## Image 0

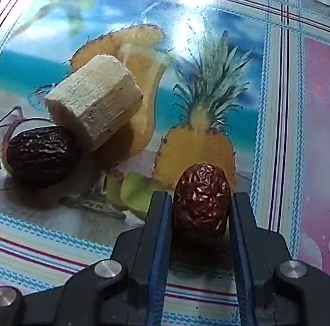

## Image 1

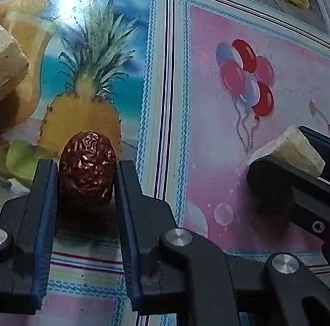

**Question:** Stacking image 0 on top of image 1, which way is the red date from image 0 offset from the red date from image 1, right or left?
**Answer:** right

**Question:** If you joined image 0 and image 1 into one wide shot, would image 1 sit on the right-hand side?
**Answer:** yes

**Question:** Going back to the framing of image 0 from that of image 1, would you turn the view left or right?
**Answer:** left

